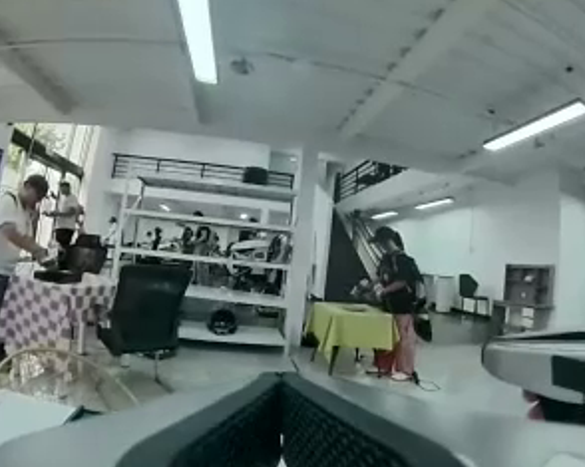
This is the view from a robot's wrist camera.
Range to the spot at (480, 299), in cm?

463 cm

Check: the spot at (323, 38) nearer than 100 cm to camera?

Nope

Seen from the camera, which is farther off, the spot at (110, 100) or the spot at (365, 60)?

The spot at (110, 100)

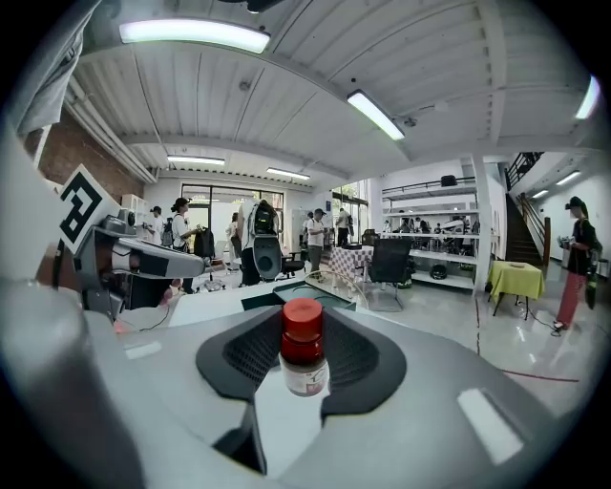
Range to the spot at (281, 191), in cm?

515 cm

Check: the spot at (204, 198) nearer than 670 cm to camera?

Yep

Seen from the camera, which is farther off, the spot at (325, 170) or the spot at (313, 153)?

The spot at (325, 170)

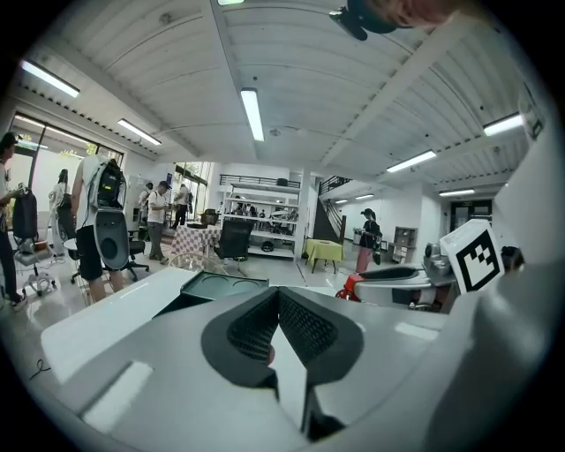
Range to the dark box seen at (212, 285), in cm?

36 cm

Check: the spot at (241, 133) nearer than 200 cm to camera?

Nope

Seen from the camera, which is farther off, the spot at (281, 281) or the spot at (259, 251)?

The spot at (259, 251)

